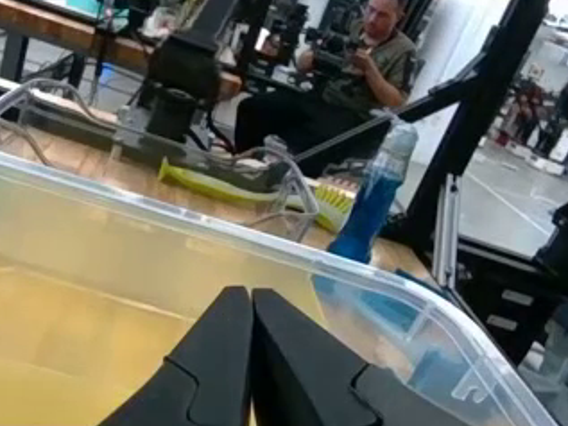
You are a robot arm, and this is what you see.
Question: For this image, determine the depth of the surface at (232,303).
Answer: 96 mm

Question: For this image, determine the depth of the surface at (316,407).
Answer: 66 mm

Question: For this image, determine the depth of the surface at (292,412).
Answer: 75 mm

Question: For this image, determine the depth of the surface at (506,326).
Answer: 1045 mm

